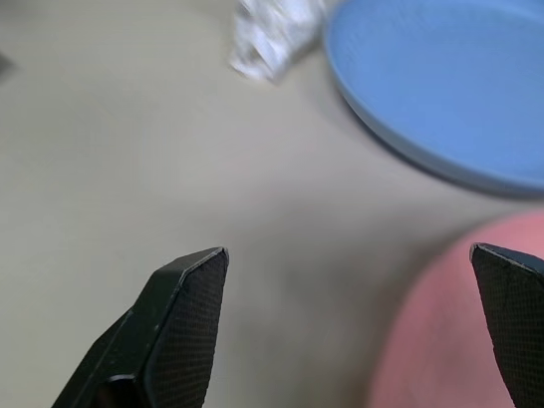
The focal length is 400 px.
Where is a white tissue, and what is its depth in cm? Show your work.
Pixel: (275, 30)
Endpoints: (234, 40), (316, 40)
Size in the image = 316 − 234 = 82 px
Actual size ≈ 4.8 cm
Depth = focal length × actual size ÷ size in the image = 400 × 4.8 ÷ 82 = 23.4 cm
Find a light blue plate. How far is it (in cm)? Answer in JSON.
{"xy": [505, 95], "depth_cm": 23.4}
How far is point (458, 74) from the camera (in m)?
0.241
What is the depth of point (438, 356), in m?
0.136
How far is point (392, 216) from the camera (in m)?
0.179
